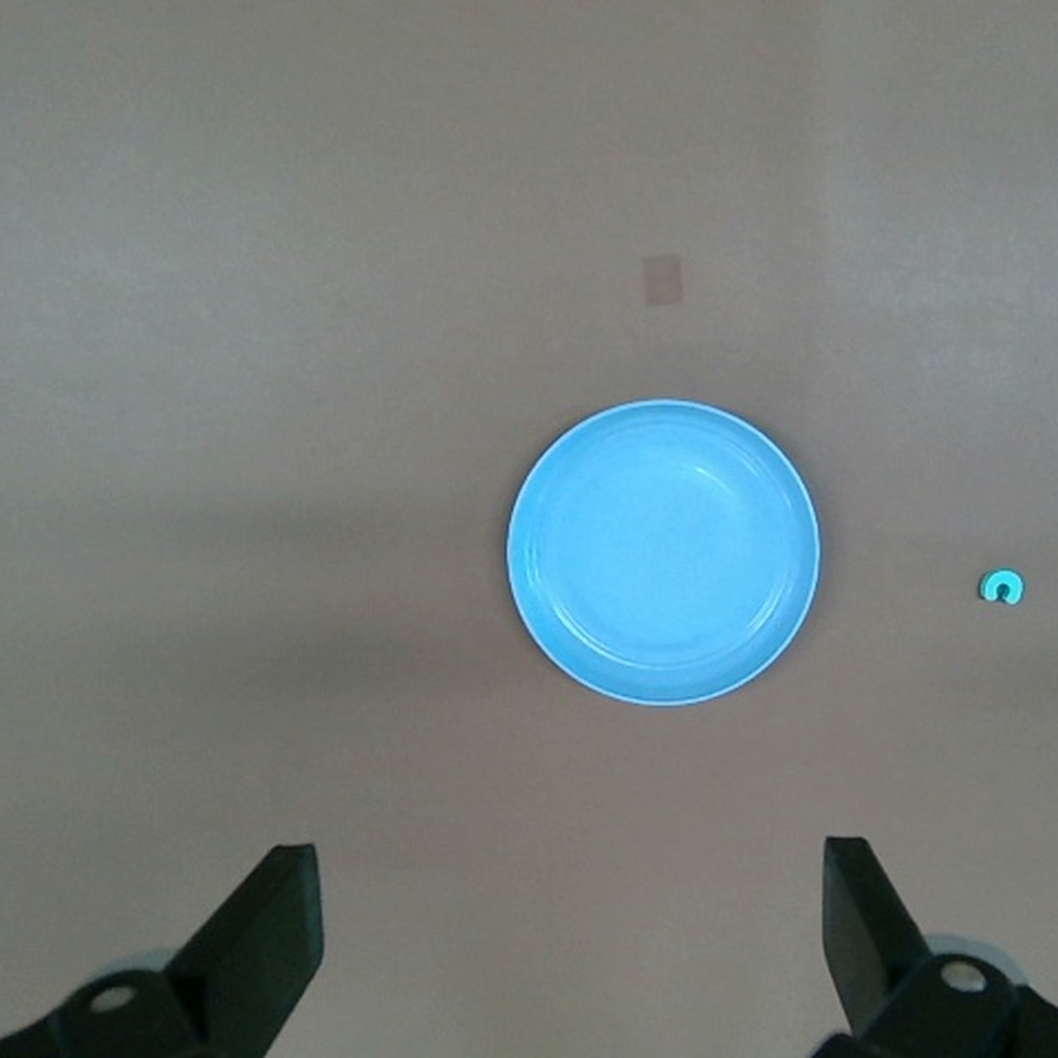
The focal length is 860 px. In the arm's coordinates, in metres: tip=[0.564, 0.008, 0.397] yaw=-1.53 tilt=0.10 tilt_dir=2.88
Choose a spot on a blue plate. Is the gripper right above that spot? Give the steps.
Blue plate: pixel (664, 530)
Going straight down, the gripper lands at: (633, 522)
Gap right in the picture ~ 0.020 m
Gap up in the picture ~ -0.006 m
Picture right, in the arm's axes = (cos(yaw), sin(yaw)) = (cos(-1.53), sin(-1.53)) = (0.041, -0.999)
Picture up, in the arm's axes = (-sin(yaw), cos(yaw)) = (0.999, 0.041)
Move = gap right * picture right + gap up * picture up = 0.020 * (0.041, -0.999) + (-0.006) * (0.999, 0.041) = (-0.005, -0.020) m
Target = tip + move = (0.564, 0.008) + (-0.005, -0.020) = (0.559, -0.012) m
Length of the move = sqrt((-0.005)**2 + (-0.020)**2) = 0.021 m
Lined up (within 0.02 m)? 0.021 >= 0.02, so no
